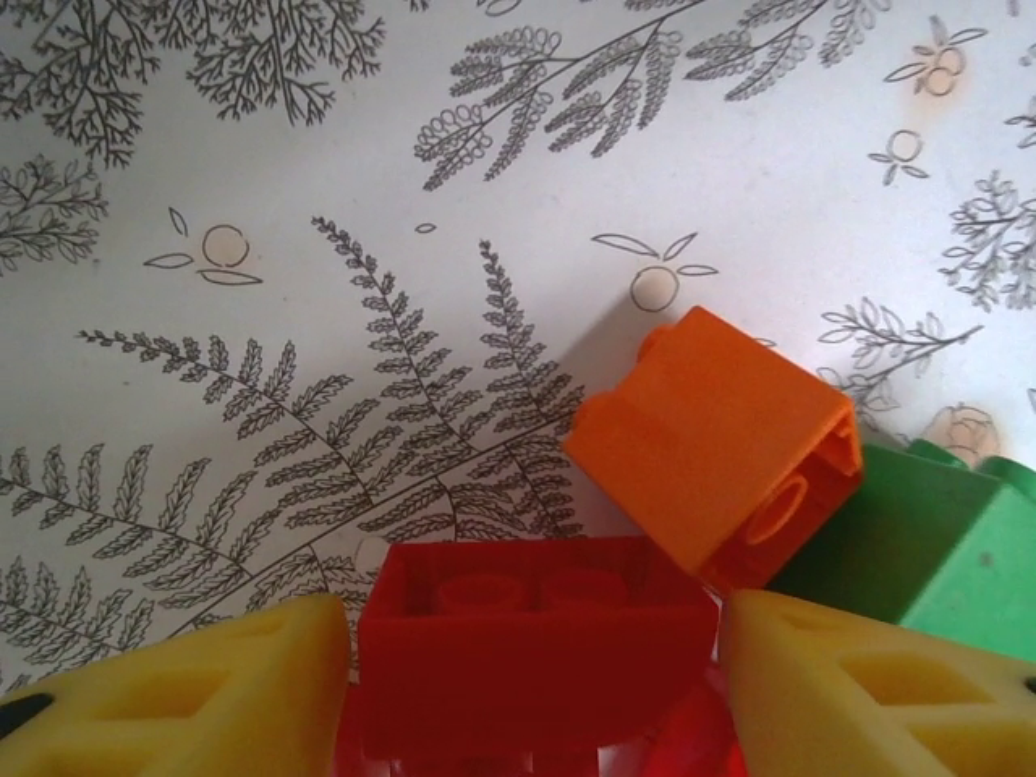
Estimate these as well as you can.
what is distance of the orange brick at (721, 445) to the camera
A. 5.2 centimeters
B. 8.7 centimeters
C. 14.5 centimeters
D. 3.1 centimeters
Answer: B. 8.7 centimeters
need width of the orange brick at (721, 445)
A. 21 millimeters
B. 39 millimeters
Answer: B. 39 millimeters
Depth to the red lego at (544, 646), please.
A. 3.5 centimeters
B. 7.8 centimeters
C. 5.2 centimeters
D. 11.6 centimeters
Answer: B. 7.8 centimeters
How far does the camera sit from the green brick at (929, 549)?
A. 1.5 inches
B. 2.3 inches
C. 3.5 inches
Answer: C. 3.5 inches
